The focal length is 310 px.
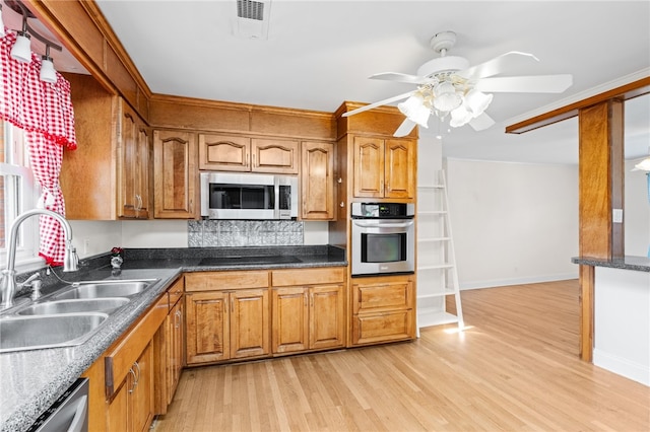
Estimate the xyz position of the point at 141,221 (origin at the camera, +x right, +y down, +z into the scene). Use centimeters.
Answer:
(-184, 6, 314)

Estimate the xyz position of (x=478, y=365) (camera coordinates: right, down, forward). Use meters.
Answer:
(1.36, 1.33, 2.77)

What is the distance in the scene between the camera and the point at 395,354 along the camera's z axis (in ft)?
9.89

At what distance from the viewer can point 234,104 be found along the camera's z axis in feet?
9.99

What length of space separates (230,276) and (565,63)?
3.09 m

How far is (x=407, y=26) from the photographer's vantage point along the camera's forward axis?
6.00 ft

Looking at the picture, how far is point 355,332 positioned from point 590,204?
244 centimetres

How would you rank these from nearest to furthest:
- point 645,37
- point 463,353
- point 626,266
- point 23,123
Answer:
point 23,123, point 645,37, point 626,266, point 463,353

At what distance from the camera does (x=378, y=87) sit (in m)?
2.70

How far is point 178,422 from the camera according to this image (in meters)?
2.01

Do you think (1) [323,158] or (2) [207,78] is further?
(1) [323,158]

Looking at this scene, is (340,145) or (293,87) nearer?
(293,87)

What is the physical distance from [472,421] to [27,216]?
267 centimetres

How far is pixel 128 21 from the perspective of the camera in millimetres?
1804

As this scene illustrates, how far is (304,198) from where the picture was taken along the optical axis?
10.7 ft

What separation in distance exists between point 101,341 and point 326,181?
2532 millimetres

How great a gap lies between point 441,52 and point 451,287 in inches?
138

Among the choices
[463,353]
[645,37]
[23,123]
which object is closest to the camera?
[23,123]

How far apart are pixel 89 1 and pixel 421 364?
3408 mm

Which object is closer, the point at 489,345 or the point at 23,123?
the point at 23,123

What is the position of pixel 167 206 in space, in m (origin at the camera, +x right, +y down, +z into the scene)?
(-1.48, -0.09, 2.92)

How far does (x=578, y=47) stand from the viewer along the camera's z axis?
2.07 metres

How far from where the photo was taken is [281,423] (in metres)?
2.01
